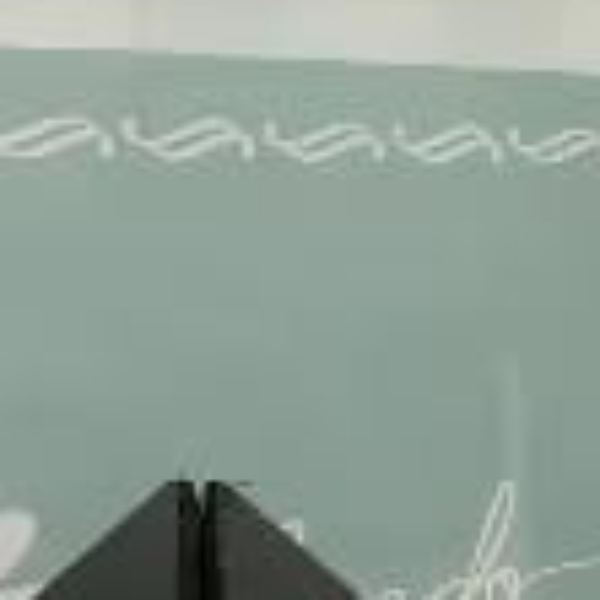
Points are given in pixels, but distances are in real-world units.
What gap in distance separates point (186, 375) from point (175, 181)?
44 mm

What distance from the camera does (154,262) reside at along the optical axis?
0.287 meters

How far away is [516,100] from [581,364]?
0.238 ft

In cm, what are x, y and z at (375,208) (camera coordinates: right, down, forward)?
(1.8, -2.2, 31.4)

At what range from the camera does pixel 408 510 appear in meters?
0.327

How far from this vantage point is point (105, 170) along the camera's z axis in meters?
0.279

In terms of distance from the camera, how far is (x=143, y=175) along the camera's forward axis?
284 millimetres

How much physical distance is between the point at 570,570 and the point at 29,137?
0.188 meters

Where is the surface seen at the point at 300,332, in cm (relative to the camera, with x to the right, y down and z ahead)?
(0.0, 0.8, 30.7)

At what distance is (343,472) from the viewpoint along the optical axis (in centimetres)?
31.6

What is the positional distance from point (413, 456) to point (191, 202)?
8.8cm

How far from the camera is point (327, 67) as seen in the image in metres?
0.304

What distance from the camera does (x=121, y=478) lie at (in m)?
0.288

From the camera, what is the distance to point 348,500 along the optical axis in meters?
0.318

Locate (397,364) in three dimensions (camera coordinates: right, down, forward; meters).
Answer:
(0.024, 0.016, 0.321)

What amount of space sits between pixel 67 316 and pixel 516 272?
0.121 metres

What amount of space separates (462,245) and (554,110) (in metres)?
0.044

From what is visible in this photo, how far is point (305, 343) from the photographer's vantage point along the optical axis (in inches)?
12.11
